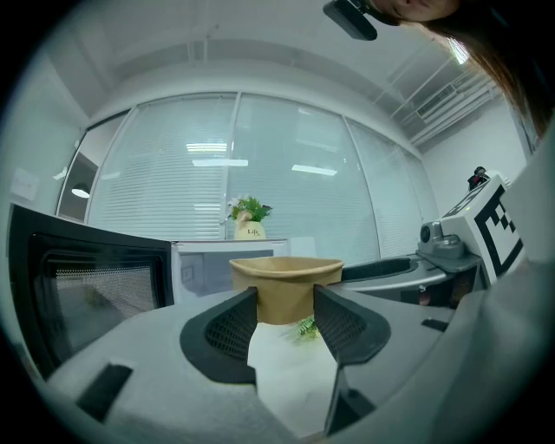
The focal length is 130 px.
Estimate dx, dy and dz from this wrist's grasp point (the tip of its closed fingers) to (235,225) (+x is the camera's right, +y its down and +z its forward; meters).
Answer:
(-0.184, -0.040, 0.361)

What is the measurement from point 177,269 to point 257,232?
11.20 inches

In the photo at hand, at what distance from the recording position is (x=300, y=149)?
34.03 inches

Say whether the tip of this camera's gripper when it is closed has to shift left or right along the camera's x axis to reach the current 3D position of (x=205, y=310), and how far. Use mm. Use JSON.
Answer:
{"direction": "left", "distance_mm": 48}

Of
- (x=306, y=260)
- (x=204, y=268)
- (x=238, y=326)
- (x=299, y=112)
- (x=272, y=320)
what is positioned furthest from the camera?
(x=299, y=112)

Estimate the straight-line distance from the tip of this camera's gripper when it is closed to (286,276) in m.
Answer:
0.022

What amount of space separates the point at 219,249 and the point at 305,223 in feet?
1.712

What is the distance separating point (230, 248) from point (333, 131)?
130.5 cm

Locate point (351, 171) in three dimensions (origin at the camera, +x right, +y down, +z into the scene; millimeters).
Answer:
(565, -419, 959)

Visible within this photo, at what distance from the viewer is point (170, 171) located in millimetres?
608

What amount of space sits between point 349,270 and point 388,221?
3.850ft

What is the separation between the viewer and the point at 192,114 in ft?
2.358

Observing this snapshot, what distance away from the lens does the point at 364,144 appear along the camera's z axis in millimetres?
1132

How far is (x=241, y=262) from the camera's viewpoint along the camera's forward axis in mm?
144

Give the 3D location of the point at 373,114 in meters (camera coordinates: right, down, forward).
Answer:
(1.417, -1.697, 1.438)

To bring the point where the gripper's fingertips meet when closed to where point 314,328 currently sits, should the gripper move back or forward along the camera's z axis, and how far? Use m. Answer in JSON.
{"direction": "forward", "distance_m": 0.148}

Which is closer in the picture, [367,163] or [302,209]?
[302,209]

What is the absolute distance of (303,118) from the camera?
966 mm

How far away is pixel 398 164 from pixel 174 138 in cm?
236.4

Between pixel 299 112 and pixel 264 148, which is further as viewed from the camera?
pixel 299 112

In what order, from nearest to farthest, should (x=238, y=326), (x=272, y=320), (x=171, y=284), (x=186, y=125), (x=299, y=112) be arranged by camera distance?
1. (x=238, y=326)
2. (x=272, y=320)
3. (x=171, y=284)
4. (x=186, y=125)
5. (x=299, y=112)

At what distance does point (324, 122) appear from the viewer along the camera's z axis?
1030mm

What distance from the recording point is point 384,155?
122.0 centimetres

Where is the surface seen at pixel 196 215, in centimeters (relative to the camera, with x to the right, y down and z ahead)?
(-44.7, -3.6, 60.6)

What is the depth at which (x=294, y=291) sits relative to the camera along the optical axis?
0.309 feet

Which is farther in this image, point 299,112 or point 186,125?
point 299,112

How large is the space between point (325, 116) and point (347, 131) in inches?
10.48
